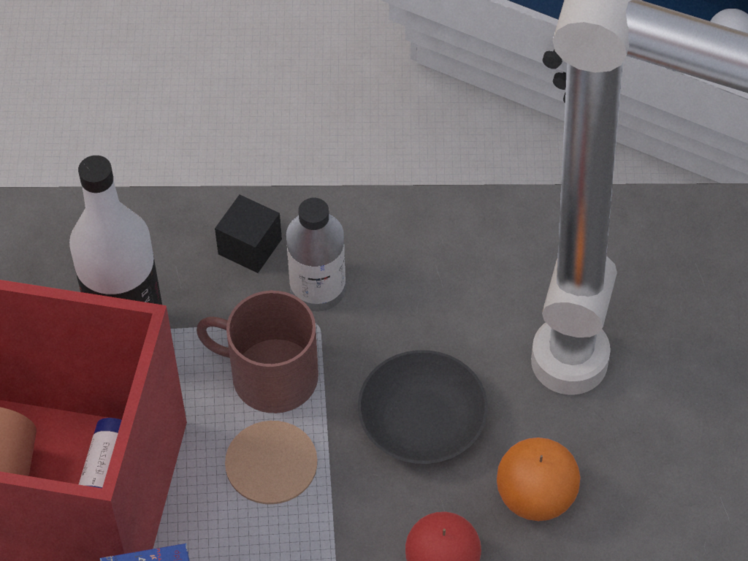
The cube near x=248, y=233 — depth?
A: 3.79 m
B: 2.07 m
B
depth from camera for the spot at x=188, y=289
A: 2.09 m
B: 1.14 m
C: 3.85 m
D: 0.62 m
A
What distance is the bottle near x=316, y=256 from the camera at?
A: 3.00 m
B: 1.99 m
B
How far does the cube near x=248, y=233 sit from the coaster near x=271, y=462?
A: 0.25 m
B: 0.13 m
A
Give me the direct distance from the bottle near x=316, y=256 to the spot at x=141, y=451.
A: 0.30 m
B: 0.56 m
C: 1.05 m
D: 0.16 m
A
